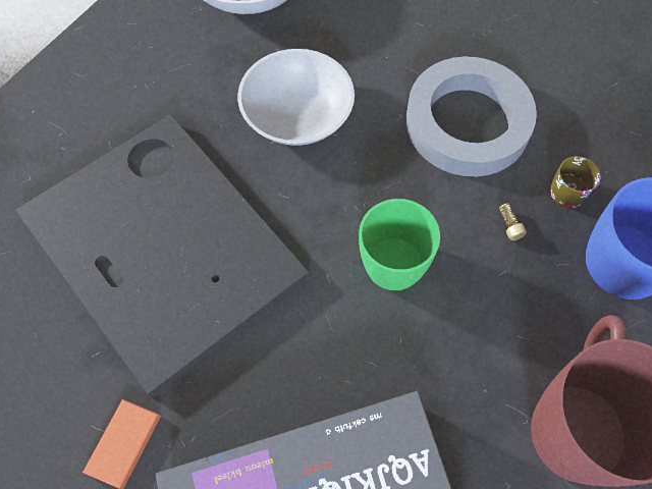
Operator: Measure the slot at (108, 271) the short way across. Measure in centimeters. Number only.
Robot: 1
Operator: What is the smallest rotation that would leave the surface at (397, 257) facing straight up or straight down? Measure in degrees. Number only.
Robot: 0
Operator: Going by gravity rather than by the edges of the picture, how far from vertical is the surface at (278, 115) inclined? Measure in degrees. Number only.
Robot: 90
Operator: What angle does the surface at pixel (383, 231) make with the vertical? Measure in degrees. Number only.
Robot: 10
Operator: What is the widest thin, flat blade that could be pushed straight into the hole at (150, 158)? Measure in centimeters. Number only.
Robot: 4
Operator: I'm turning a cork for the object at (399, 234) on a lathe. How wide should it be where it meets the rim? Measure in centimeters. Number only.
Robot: 6
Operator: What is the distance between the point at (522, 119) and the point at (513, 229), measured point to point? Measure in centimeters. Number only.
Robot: 11
